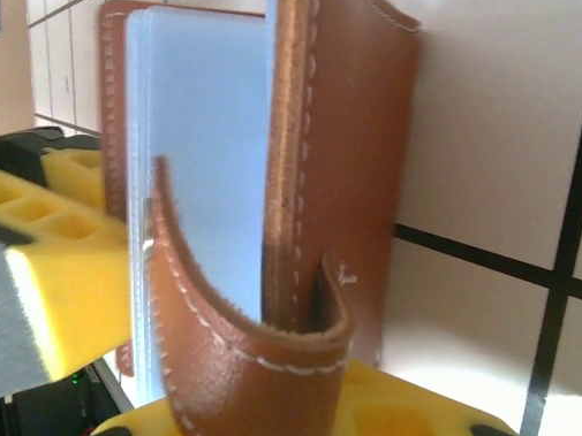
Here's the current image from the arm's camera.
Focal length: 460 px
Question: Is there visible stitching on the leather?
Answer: Yes, light stitching runs along the leather's edges.

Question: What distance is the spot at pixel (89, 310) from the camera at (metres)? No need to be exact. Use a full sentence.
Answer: From the viewpoint of this photo, the spot at pixel (89, 310) is 0.11 m away.

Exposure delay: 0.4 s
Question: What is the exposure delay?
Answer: 0.4 s

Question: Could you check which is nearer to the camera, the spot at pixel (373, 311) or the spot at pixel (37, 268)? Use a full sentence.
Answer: Depth-wise, of the spot at pixel (373, 311) and the spot at pixel (37, 268), the nearer is the spot at pixel (37, 268).

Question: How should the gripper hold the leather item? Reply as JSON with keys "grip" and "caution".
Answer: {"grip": "gently but firmly across the leather sides", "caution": "keep it level so the plastic sleeves don't slip or bend"}

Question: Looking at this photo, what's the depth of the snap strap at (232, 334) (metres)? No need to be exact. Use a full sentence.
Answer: The snap strap at (232, 334) appears at a camera distance of 0.05 m.

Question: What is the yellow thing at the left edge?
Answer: A gripper finger

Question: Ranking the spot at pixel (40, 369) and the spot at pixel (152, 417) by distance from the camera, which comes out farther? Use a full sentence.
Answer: Comparing the spot at pixel (152, 417) and the spot at pixel (40, 369), the more distant object is the spot at pixel (40, 369).

